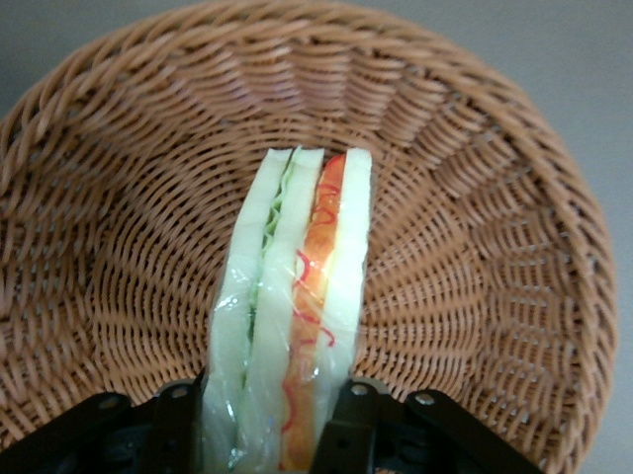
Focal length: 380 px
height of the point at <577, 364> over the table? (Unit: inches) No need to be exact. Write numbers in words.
two inches
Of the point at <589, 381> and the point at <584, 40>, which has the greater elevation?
the point at <589, 381>
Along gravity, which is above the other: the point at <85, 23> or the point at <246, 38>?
the point at <246, 38>
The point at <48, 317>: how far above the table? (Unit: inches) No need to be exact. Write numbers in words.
one inch
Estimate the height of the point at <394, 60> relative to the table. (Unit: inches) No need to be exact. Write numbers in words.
two inches
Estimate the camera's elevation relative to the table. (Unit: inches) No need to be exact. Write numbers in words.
eight inches
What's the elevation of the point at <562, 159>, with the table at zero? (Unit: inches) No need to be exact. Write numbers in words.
two inches
